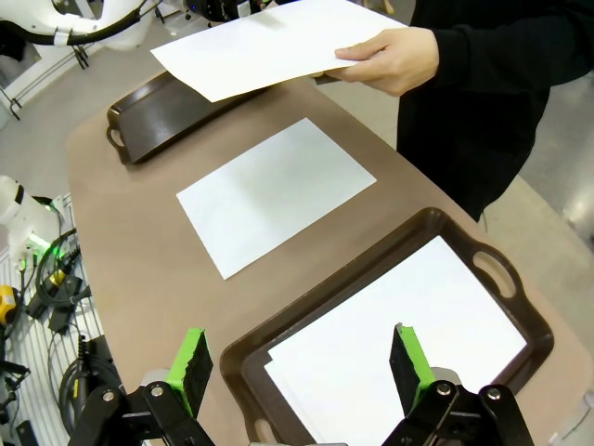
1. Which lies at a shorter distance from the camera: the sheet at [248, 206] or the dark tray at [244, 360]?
dark tray
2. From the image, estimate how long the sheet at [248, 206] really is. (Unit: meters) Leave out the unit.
0.294
